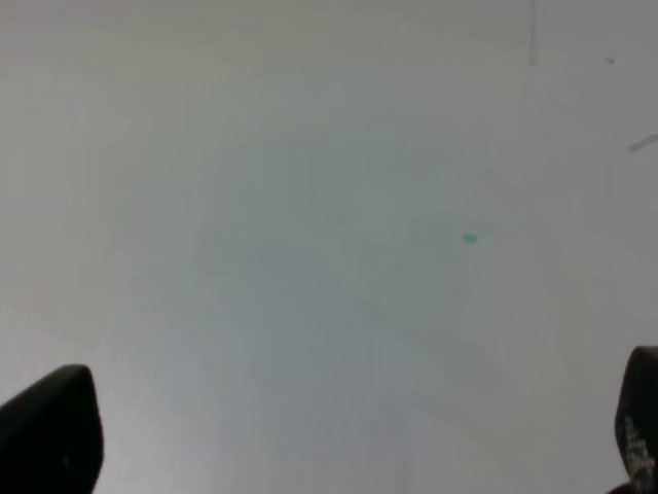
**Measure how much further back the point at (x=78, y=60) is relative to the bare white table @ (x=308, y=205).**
7.9cm

